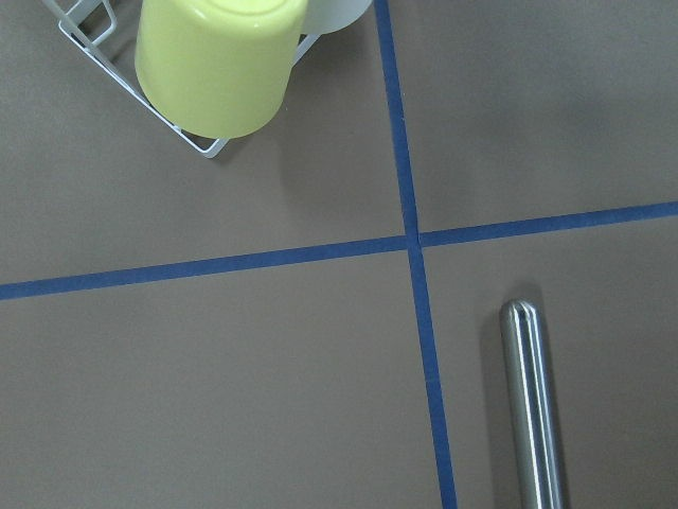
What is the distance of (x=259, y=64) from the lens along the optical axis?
0.203 metres

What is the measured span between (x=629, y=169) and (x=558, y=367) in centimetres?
14.5

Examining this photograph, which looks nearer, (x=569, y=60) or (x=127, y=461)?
(x=127, y=461)

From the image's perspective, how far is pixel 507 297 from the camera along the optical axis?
331mm

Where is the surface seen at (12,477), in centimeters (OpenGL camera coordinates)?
(-21.0, -14.1, -31.4)

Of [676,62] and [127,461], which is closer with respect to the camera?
[127,461]

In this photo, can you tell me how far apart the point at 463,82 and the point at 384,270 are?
0.464 feet

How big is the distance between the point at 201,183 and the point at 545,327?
24.9cm

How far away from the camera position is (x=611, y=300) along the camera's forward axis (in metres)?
0.333

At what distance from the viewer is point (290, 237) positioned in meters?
0.329

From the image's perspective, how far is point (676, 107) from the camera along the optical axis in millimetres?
343

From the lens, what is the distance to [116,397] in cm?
31.9

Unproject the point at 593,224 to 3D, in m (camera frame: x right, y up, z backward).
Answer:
(0.174, 0.023, -0.337)

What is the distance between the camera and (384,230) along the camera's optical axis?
331mm

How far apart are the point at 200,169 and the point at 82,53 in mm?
113

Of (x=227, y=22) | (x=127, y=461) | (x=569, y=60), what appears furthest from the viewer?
(x=569, y=60)

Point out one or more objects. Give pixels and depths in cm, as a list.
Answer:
- yellow cup (217, 65): 19.8 cm

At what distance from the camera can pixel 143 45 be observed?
21.8cm
